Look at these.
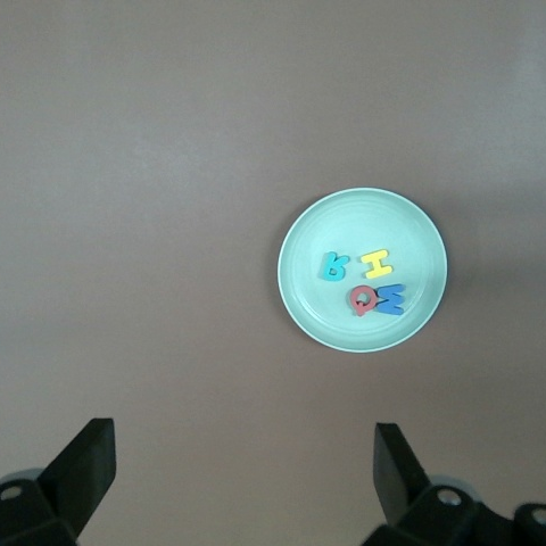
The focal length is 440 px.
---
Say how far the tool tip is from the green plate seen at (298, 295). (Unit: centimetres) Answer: About 39.6 cm
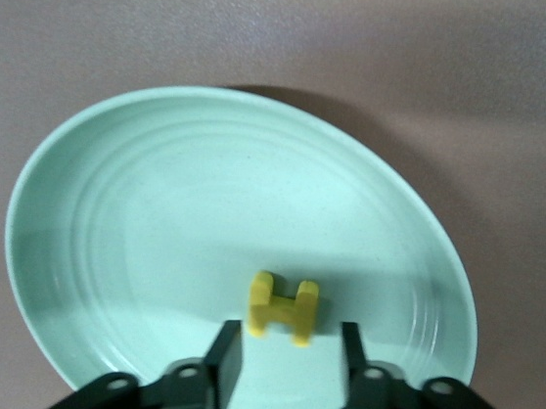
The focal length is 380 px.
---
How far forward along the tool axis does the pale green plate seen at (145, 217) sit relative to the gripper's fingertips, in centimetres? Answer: About 1.1 cm
